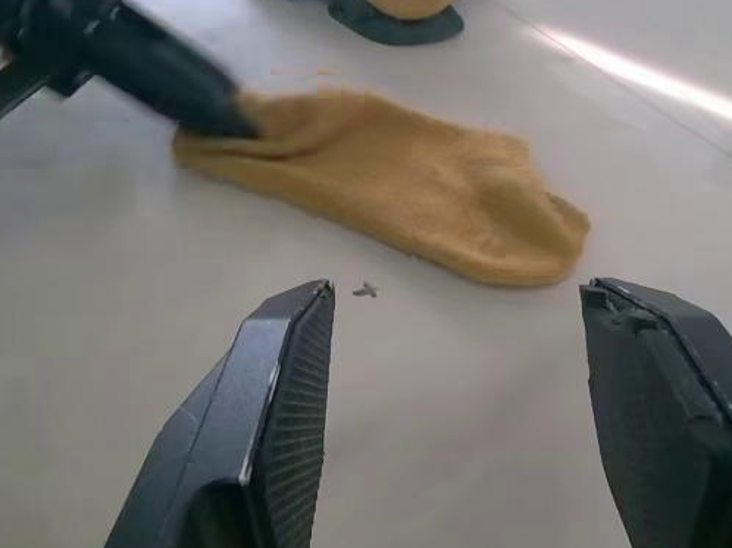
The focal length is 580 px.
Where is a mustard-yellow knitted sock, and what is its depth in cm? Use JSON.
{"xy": [451, 194], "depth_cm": 24.1}
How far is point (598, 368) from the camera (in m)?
0.091
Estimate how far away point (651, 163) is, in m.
0.282
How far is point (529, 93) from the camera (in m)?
0.315
